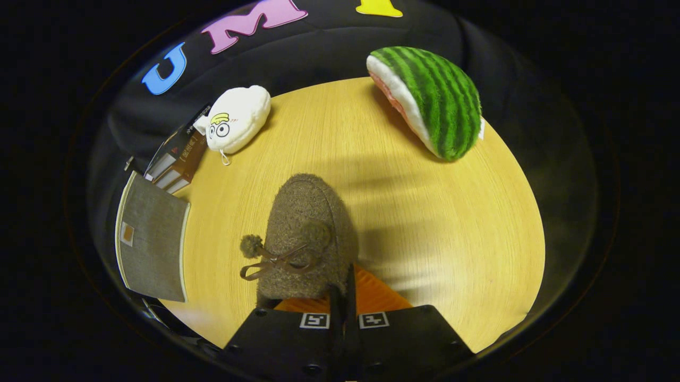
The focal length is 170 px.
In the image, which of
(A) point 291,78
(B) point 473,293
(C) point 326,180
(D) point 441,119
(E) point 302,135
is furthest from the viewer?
(A) point 291,78

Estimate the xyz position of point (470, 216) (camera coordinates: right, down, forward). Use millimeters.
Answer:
(148, 25, 167)

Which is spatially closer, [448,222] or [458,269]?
[458,269]

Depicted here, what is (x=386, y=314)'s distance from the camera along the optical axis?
65 mm

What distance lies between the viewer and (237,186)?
0.896 feet

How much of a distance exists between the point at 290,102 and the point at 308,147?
0.257 metres

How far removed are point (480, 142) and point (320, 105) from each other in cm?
34.4

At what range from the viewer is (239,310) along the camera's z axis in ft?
0.528

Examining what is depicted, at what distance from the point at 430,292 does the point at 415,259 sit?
4.7cm

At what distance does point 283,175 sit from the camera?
0.840ft

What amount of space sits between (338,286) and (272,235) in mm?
67

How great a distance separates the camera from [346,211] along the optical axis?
8.05 inches

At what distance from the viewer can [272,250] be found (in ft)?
0.383

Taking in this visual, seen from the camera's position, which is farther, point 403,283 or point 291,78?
point 291,78

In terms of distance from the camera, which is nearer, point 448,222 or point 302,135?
point 448,222

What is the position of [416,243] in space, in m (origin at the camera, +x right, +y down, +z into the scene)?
(0.076, 0.056, 0.169)

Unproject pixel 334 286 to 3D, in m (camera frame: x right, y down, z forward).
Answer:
(-0.007, 0.069, 0.104)

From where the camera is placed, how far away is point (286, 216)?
13.4 cm

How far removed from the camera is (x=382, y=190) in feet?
0.684

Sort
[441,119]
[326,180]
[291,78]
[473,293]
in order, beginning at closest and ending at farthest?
[473,293] → [441,119] → [326,180] → [291,78]

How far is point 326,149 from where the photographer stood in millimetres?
263

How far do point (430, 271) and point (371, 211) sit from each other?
0.103 meters

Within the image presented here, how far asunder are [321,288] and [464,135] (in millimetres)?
230
